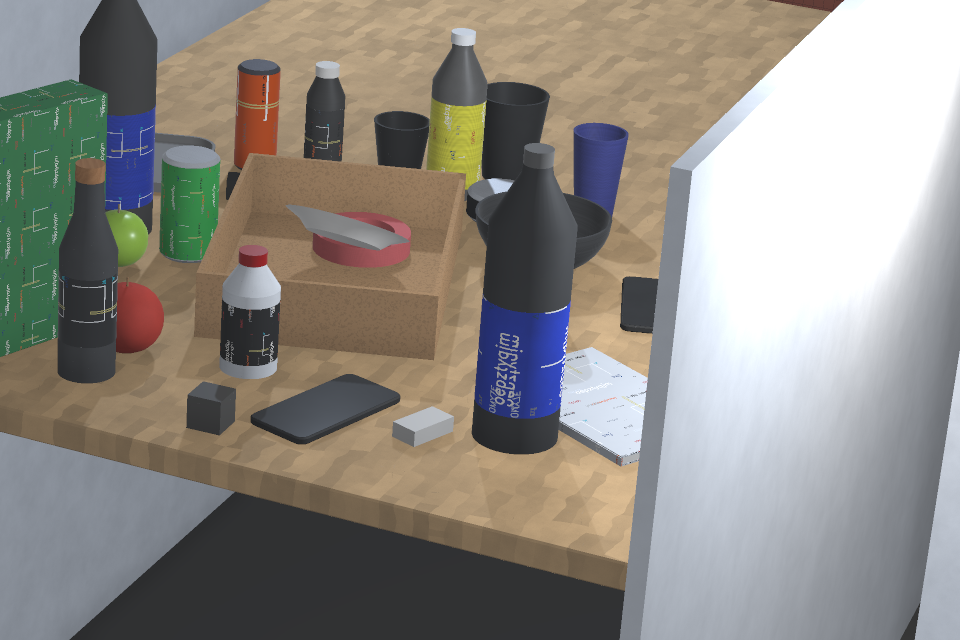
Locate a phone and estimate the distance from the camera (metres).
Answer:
(325,409), 2.832 metres

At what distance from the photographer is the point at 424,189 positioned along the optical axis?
3.308 meters

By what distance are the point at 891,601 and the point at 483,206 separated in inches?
41.90

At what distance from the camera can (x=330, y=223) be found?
3.103m

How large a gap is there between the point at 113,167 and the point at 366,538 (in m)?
1.246

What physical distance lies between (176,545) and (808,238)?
159.2 centimetres

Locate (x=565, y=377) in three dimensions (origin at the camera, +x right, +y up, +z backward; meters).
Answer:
(0.091, -0.061, -2.943)

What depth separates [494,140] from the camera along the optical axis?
346.4 centimetres

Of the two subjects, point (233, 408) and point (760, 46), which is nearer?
point (233, 408)

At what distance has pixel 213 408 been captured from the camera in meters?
2.769

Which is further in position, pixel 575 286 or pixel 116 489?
pixel 116 489

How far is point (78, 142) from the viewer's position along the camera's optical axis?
2897 mm

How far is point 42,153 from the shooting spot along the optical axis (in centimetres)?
286.2

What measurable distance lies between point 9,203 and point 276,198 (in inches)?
21.03

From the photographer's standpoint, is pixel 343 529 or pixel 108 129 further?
pixel 343 529

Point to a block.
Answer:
(423,426)

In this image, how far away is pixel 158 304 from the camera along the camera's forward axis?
2927mm

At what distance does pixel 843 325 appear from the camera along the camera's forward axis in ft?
10.517

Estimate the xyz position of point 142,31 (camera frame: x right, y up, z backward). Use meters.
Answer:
(-0.382, 0.327, -3.146)
